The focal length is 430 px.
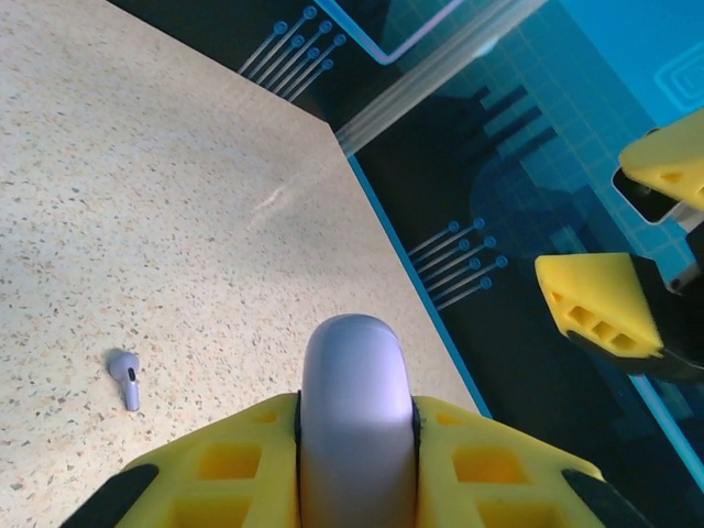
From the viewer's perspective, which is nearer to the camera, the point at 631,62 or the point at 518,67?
the point at 631,62

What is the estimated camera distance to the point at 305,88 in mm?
675

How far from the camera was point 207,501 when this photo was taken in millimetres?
59

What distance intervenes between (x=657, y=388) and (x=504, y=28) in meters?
0.59

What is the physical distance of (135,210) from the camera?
0.32 meters

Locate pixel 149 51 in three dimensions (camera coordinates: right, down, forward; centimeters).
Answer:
(-21.2, -22.1, 44.2)

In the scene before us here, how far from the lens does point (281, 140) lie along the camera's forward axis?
0.59 metres

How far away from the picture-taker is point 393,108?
77.7 cm

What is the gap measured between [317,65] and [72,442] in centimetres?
58.9

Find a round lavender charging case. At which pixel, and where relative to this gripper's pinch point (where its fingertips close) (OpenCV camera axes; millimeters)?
[353,362], offset (-1, -17, -17)

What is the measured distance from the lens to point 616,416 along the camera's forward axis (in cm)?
60.3

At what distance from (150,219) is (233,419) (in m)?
0.28

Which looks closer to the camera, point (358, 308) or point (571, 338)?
point (571, 338)

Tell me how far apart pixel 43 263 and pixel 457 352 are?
606mm

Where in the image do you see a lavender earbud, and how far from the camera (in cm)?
(124, 377), 23.4 cm

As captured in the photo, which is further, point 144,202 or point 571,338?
point 144,202

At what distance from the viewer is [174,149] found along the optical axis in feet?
1.28

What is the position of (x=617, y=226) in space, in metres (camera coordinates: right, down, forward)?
(0.384, -0.054, 0.613)

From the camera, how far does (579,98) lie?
0.64 metres
